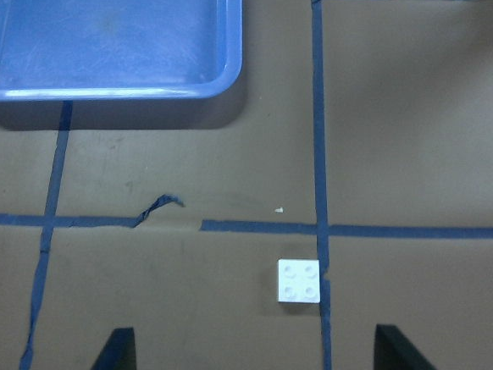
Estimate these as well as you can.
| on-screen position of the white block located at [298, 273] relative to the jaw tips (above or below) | above |
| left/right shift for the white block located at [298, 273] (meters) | 0.045 right |
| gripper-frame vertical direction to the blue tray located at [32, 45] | up |
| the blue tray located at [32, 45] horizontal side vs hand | left |
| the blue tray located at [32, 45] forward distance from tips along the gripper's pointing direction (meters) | 0.256 |
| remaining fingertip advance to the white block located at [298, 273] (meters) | 0.143 |
